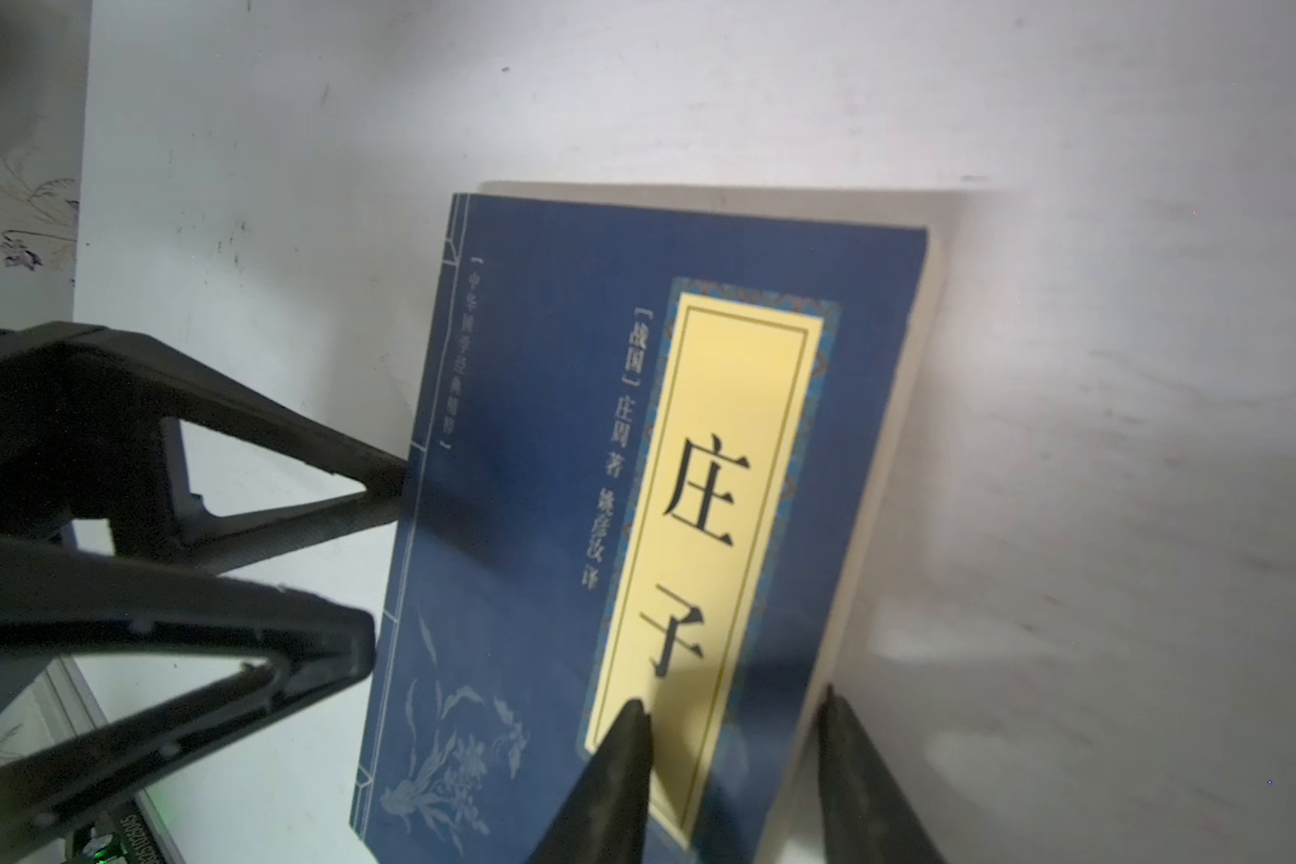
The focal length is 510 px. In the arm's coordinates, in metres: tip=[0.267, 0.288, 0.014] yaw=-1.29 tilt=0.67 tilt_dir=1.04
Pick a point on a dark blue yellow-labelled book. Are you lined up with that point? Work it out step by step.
Dark blue yellow-labelled book: pixel (672, 359)
Spot straight below the gripper: (722, 729)
Offset right in the picture ≈ -0.007 m
Offset up in the picture ≈ 0.065 m
Picture right, in the arm's axes = (cos(yaw), sin(yaw)) = (cos(-1.29), sin(-1.29)) = (0.277, -0.961)
Picture up, in the arm's axes = (-sin(yaw), cos(yaw)) = (0.961, 0.277)
Move = offset right * picture right + offset up * picture up = -0.007 * (0.277, -0.961) + 0.065 * (0.961, 0.277) = (0.061, 0.025) m
Goal = tip + move = (0.267, 0.288) + (0.061, 0.025) = (0.328, 0.313) m
Length of the move = sqrt(0.061^2 + 0.025^2) = 0.066 m
Lined up (within 0.02 m)? 0.066 >= 0.02, so no
